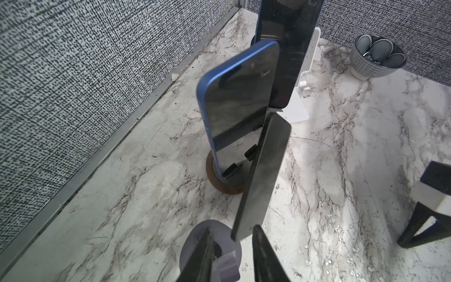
Is the gap between the fingertips and the phone @ (234, 88) smaller than 17 centimetres?
A) Yes
B) No
A) Yes
How far left/right must the TCP travel to sit in line with the white stand @ (295, 114)?
A) left 13.7 centimetres
B) right 13.7 centimetres
B) right 13.7 centimetres
Would the hand remain short of the white stand @ (295, 114) following a 10 centimetres forward move along its axis?
A) Yes
B) No
A) Yes
